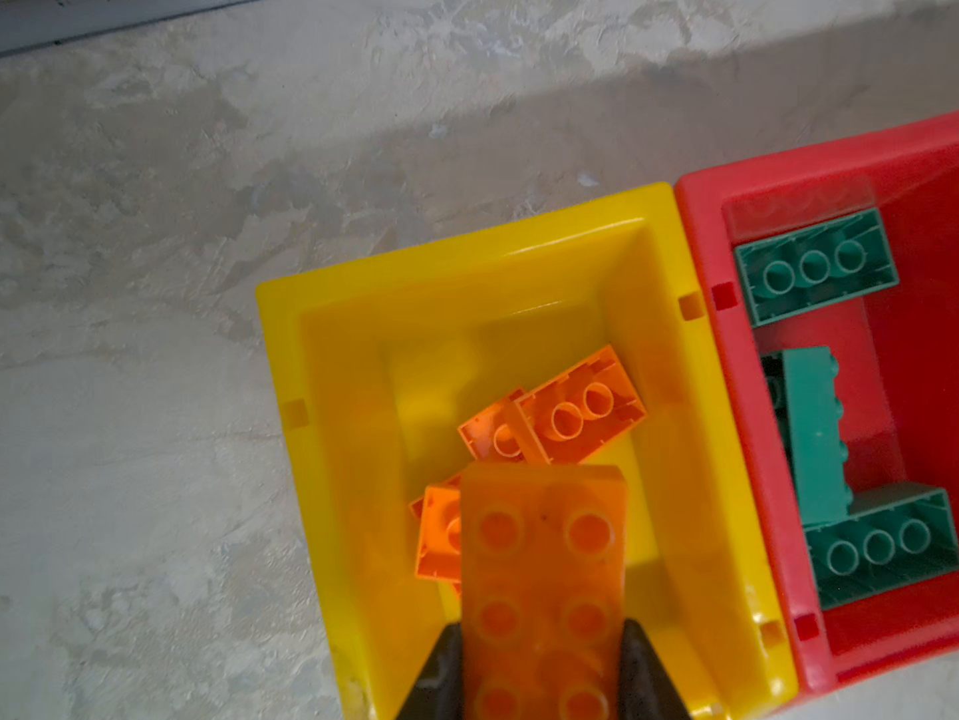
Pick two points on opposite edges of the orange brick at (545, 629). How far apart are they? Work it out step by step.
Physical size ≈ 3.0 cm
Edge pixels: (461, 629), (623, 629)
Apparent size = 623 - 461 = 162 px
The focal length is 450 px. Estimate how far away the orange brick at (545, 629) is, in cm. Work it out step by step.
Depth = focal length · physical size / apparent size = 450 · 3.0 / 162 = 8.3 cm
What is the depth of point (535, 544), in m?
0.082
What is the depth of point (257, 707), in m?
0.191
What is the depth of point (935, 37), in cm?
21.7
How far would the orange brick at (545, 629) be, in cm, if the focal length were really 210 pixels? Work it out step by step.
Depth = focal length · physical size / apparent size = 210 · 3.0 / 162 = 3.9 cm
